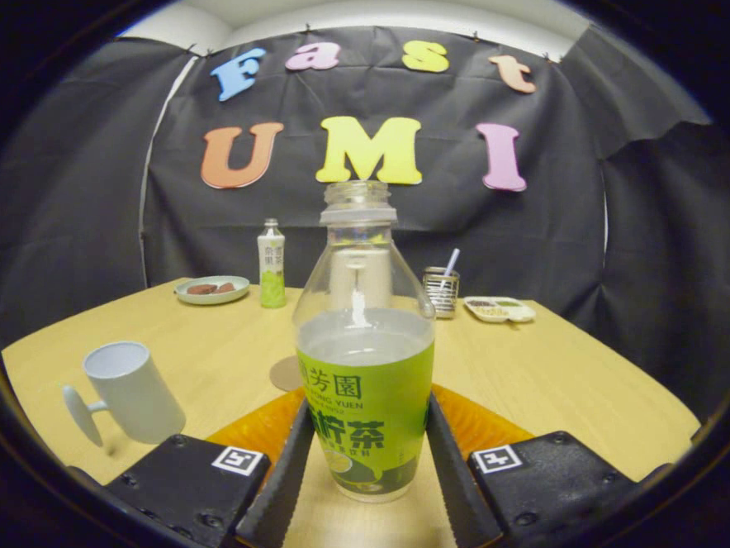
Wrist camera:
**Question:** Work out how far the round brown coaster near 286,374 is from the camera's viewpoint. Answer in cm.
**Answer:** About 28.7 centimeters.

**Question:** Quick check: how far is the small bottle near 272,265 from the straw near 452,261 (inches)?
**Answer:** About 16.2 inches.

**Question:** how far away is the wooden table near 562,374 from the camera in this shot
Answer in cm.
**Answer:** About 27.9 centimeters.

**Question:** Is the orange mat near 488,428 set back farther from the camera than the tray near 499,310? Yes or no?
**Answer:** No.

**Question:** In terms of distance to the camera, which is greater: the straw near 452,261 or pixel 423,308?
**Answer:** The straw near 452,261.

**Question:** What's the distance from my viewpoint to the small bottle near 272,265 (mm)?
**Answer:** About 541 millimeters.

